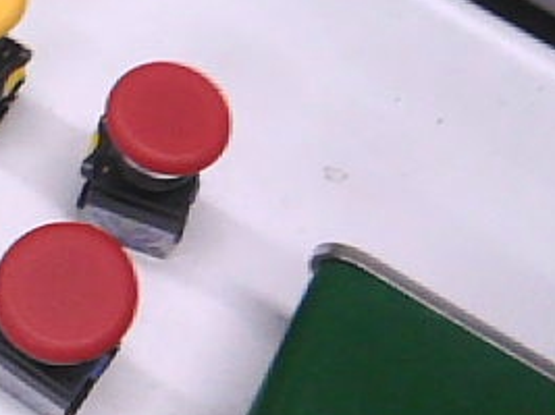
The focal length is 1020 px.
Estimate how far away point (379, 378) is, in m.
0.284
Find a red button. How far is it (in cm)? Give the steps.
Pixel: (65, 283)
Endpoints: (64, 223), (64, 364)
Apparent size = 364 - 223 = 141 px
Real size ≈ 3.7 cm
Depth = focal length · real size / apparent size = 1020 · 3.7 / 141 = 26.8 cm
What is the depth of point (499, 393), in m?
0.291
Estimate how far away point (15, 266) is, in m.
0.266
